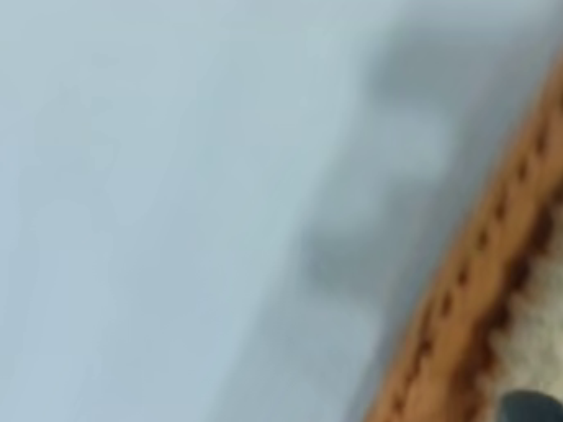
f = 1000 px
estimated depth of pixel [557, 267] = 35.4 centimeters.
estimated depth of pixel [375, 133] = 42.6 centimeters.
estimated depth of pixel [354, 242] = 43.3 centimeters.
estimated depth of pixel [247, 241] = 44.2 centimeters.
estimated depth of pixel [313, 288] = 43.9 centimeters.
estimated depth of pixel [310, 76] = 42.8 centimeters.
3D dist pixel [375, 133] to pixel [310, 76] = 3.7 centimeters.
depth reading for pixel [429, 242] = 42.7 centimeters.
